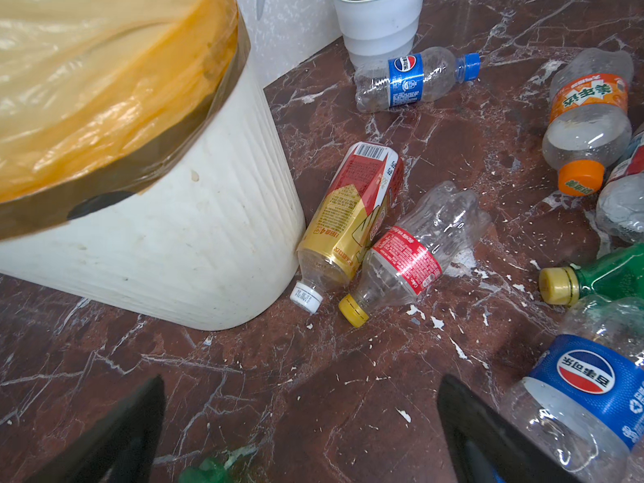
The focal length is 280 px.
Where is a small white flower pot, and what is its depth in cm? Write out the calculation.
Location: (377, 22)
Endpoints: (340, 28), (417, 28)
Apparent size = 417 - 340 = 77 px
Real size: about 11.0 cm
Depth = focal length * real size / apparent size = 280 * 11.0 / 77 = 40.0 cm
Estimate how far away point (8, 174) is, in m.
0.098
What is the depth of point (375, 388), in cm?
25.7
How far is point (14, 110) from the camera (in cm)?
9.0
